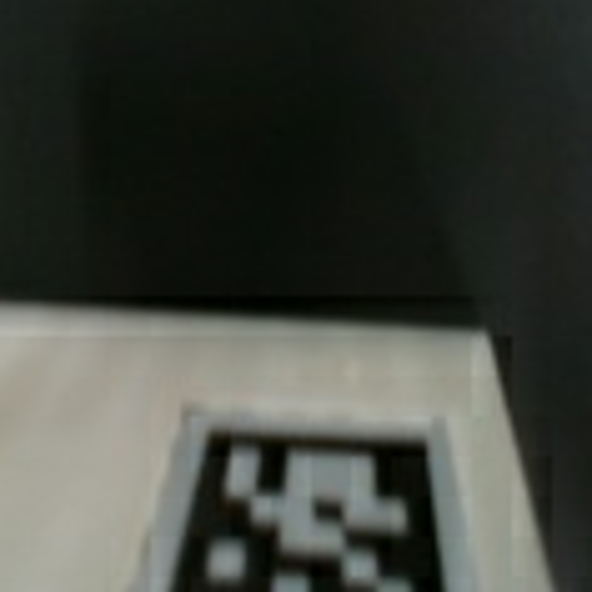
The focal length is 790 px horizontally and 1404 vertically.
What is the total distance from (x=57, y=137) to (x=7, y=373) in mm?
16

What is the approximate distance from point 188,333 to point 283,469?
0.070ft

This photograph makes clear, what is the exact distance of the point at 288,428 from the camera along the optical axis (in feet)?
0.238

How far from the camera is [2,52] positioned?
0.086 metres

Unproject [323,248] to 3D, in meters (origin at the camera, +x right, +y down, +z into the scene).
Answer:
(0.003, -0.003, 0.086)

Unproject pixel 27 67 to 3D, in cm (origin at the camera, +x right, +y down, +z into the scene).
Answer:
(-2.8, -1.3, 8.6)

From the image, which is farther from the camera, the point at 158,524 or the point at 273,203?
the point at 273,203

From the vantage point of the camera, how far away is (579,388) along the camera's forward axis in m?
0.086

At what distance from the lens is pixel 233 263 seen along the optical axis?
0.087 m

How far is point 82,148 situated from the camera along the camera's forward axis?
0.285 ft

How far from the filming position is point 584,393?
0.283 feet

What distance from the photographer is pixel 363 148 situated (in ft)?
0.276

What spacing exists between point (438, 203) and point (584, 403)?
21 mm

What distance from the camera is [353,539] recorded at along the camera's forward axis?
0.200 ft

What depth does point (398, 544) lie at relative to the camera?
0.200ft

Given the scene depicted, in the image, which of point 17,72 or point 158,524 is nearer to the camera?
point 158,524

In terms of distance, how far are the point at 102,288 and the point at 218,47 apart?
0.066ft

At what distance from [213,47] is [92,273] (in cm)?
2.0

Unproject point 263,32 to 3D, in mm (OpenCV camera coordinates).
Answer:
(-3, -15, 83)
